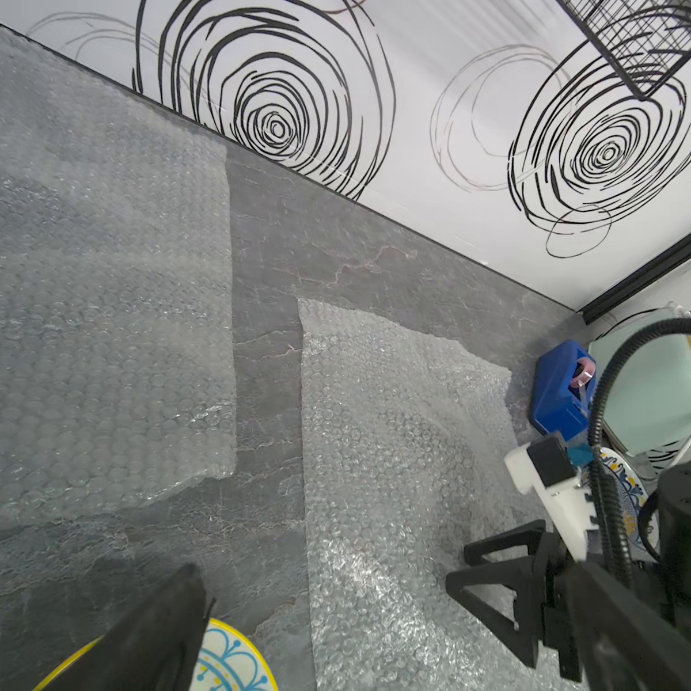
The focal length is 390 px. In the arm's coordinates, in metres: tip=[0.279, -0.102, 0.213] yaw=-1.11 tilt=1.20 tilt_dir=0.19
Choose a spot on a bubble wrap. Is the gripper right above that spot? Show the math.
Bubble wrap: at (37, 368)
Going straight down, the gripper lands at: (189, 619)
Offset right in the image ≈ -0.126 m
Offset up in the image ≈ 0.121 m
Image right, in the arm's axes = (cos(yaw), sin(yaw)) = (cos(-1.11), sin(-1.11)) = (0.445, -0.896)
Image up, in the arm's axes = (-sin(yaw), cos(yaw)) = (0.896, 0.445)
Move = offset right × image right + offset up × image up = -0.126 × (0.445, -0.896) + 0.121 × (0.896, 0.445) = (0.052, 0.167) m
New position = tip + move = (0.279, -0.102) + (0.052, 0.167) = (0.331, 0.065) m
Distance to move = √(0.052² + 0.167²) = 0.175 m
Lined up (within 0.02 m)? 0.175 ≥ 0.02, so no
